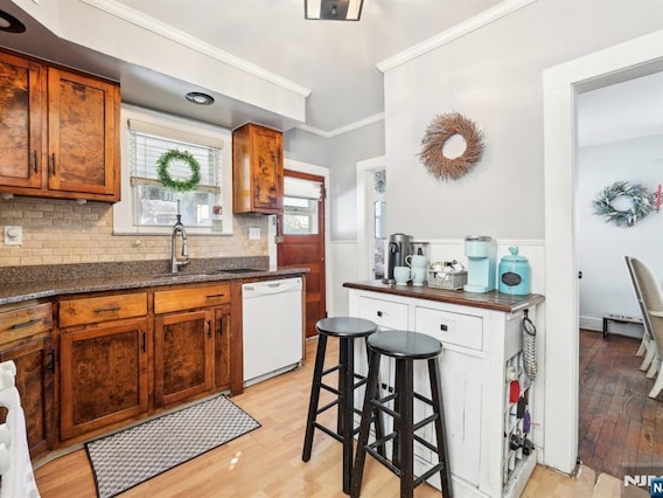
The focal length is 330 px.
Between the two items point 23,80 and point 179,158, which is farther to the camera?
point 179,158

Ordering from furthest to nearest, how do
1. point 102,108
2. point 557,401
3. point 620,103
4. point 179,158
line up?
point 620,103 > point 179,158 > point 102,108 > point 557,401

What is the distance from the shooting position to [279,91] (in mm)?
2824

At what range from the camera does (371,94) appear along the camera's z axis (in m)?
3.08

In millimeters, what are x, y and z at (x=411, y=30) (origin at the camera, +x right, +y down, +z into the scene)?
(536, -1466, 2211)

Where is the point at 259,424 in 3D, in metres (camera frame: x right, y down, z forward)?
(-0.48, 1.16, 2.14)

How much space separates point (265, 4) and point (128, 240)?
6.37 feet

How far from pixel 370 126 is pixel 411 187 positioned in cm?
163

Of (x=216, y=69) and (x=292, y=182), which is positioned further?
(x=292, y=182)

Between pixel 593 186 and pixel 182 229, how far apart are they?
17.0ft

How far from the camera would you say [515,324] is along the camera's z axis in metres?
1.59

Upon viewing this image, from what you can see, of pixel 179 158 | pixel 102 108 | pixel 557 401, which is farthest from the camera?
pixel 179 158

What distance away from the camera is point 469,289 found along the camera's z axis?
1796 mm

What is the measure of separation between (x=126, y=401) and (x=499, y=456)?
210cm

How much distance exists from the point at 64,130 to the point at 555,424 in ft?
11.0

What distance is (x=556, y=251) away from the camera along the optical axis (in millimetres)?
1760

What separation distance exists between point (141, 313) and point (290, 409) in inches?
48.0

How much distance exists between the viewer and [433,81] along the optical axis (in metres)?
2.31

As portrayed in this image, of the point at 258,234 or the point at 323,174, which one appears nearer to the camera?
the point at 258,234

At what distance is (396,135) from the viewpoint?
250 centimetres

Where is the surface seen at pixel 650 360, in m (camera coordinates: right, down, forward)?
(2.87, 1.01, 3.03)

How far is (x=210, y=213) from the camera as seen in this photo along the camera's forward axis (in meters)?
3.03

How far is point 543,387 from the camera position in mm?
1828
